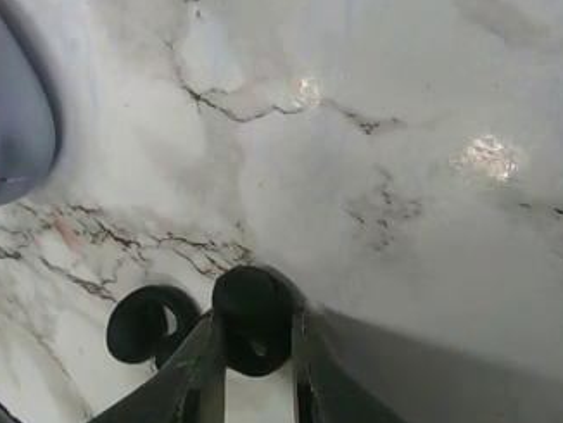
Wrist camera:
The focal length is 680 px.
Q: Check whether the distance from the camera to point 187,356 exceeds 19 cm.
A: No.
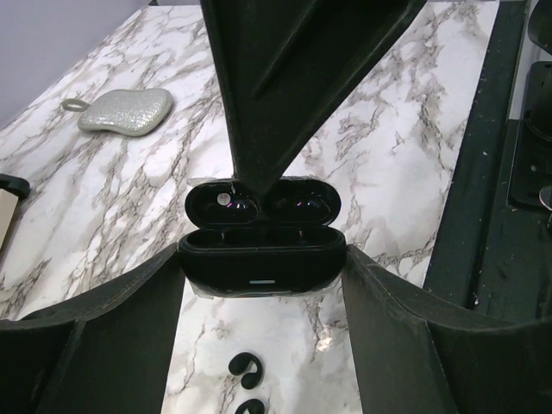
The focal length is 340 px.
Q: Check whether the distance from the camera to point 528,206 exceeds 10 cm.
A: Yes.
